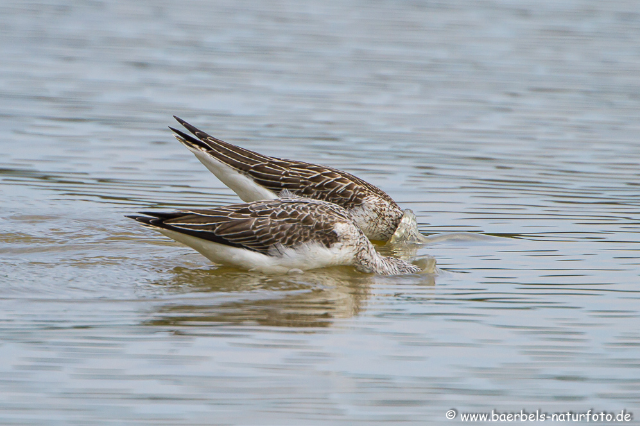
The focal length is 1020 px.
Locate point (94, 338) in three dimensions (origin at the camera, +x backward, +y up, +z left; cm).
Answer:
(-814, -100, 180)

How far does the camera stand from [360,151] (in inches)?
663

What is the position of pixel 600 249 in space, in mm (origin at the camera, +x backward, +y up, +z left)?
(-11951, -431, -3277)

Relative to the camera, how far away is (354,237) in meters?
10.9

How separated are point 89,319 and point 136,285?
4.22 ft

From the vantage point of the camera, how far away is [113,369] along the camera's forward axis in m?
7.50

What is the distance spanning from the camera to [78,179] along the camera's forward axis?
1454cm

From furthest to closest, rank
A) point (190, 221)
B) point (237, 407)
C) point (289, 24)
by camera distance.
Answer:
point (289, 24) → point (190, 221) → point (237, 407)

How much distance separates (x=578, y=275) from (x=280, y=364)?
432 centimetres

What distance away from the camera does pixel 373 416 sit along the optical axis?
22.7 feet

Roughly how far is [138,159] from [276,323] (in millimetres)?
7755

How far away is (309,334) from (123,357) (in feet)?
5.40

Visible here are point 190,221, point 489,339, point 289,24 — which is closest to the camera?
point 489,339

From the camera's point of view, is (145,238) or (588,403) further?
(145,238)

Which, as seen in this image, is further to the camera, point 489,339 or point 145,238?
point 145,238

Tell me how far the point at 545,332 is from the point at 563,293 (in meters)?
1.40

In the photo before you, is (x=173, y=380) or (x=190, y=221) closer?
(x=173, y=380)

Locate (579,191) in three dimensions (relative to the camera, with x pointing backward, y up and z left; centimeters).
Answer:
(-1487, 31, -377)

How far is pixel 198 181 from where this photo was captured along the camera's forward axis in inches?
595

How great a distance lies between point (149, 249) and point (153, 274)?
1.10m

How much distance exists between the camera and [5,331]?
8.25 meters

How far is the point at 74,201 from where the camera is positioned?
13.4 m

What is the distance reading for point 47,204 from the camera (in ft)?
43.0
